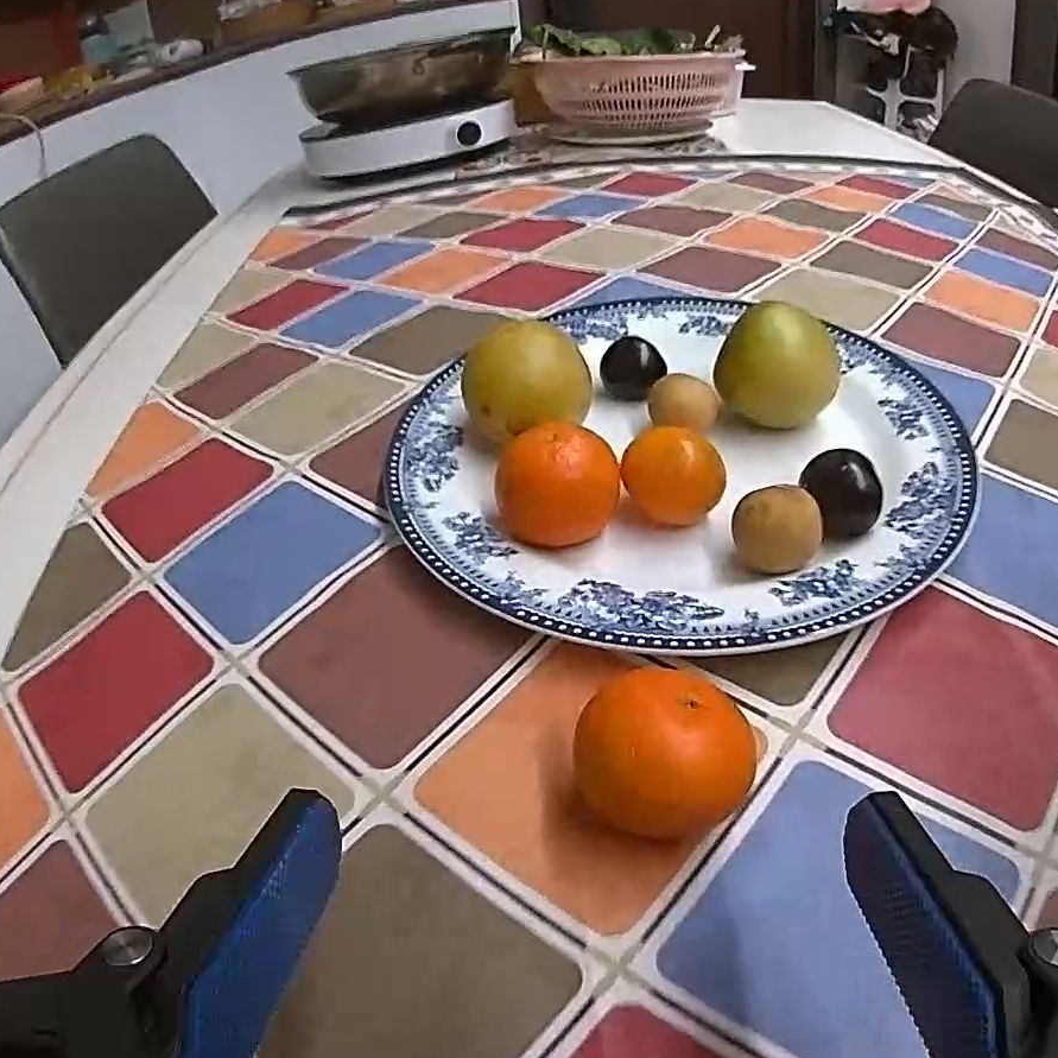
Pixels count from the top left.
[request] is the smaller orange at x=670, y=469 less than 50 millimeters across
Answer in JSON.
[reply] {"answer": true}
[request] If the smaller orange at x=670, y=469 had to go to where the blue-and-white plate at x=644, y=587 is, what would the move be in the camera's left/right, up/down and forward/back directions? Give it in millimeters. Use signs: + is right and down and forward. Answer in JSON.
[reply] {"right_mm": -9, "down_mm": 37, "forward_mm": -10}
